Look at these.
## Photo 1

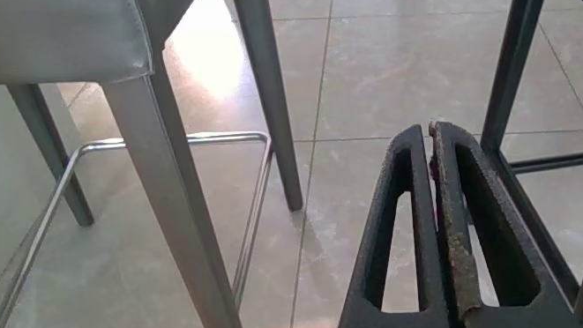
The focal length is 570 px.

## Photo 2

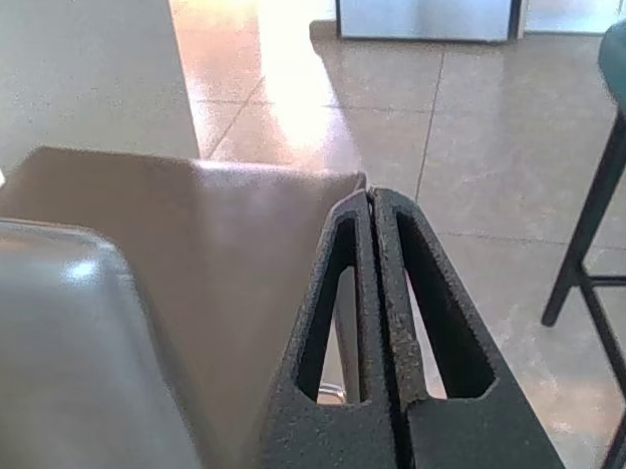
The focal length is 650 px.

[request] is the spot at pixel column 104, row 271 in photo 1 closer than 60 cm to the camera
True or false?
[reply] False.
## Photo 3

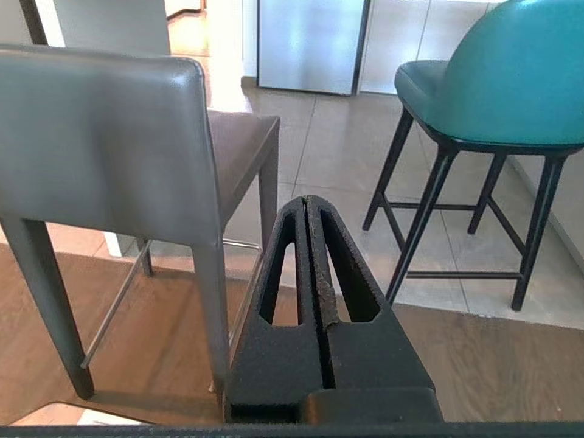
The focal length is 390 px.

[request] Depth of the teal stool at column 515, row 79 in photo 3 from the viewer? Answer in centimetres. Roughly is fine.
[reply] 76 cm, roughly.
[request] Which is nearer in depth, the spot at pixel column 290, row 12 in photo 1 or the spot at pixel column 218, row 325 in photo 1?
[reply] The spot at pixel column 218, row 325 in photo 1 is closest.
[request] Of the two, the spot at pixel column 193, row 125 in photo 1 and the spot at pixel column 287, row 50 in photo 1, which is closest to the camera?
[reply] The spot at pixel column 193, row 125 in photo 1.
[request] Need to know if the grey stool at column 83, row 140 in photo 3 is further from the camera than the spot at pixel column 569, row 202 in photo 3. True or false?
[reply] False.
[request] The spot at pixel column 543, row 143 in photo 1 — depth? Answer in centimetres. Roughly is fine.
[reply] Approximately 114 cm.
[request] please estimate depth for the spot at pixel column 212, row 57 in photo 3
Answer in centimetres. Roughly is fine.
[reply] The depth is 317 cm.
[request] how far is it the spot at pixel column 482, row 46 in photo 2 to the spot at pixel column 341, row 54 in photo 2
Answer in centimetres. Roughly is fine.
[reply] Approximately 52 cm.
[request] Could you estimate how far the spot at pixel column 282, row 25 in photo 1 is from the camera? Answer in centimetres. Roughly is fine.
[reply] I'd estimate 171 cm.
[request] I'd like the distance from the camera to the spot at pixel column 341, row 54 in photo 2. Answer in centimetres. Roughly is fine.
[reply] 239 cm.
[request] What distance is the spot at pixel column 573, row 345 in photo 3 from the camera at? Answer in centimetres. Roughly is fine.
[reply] The spot at pixel column 573, row 345 in photo 3 sits about 113 cm away.
